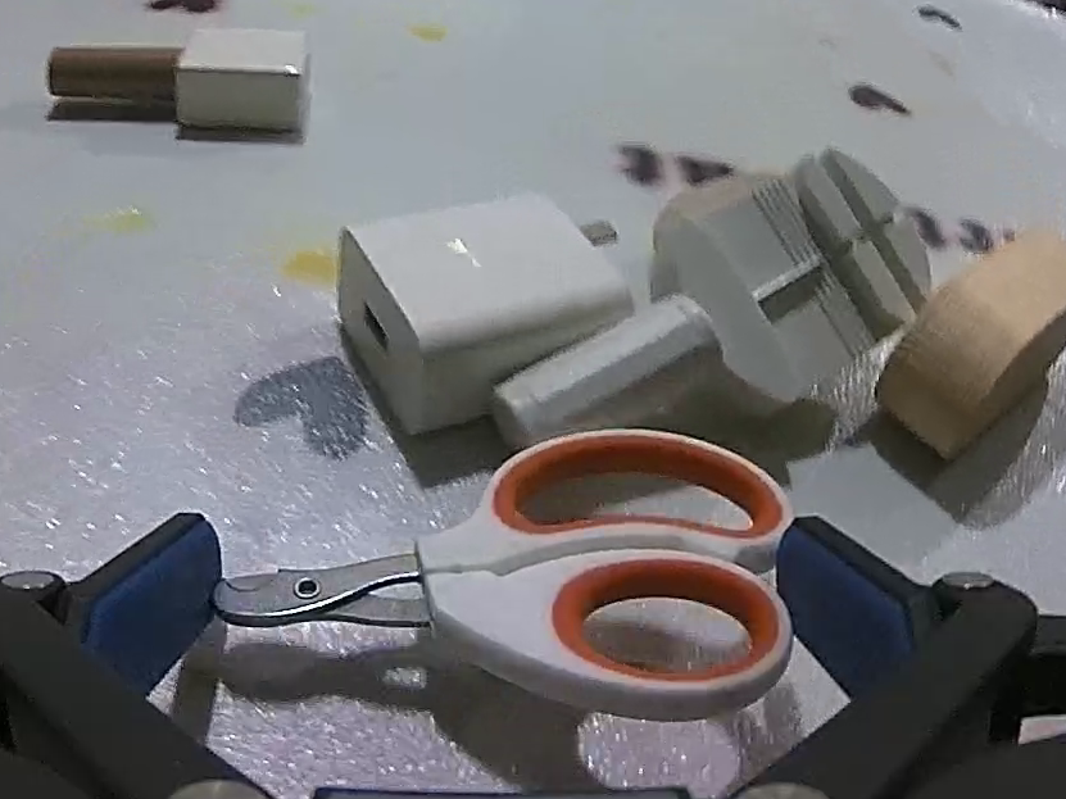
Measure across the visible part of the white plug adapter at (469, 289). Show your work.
Physical size ≈ 5.6 cm
Opposite edges: (357, 355), (579, 226)
Size in pixels = √((579 − 357)² + (355 − 226)²) = 257 px
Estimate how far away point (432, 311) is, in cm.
18.3
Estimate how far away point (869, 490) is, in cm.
19.9
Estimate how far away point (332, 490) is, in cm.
18.0
